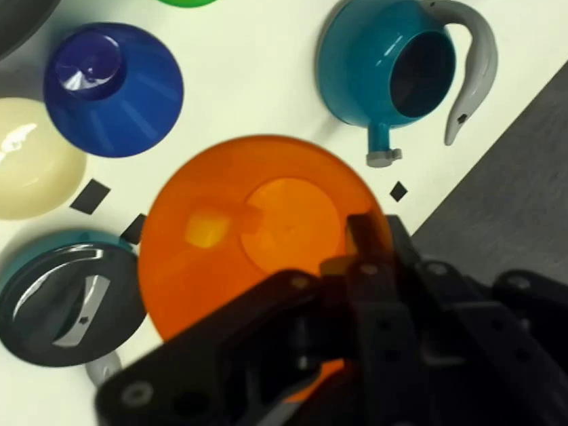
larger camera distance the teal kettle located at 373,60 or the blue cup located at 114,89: the teal kettle
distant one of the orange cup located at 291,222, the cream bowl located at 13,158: the cream bowl
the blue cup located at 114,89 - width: 77 mm
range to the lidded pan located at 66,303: 397 mm
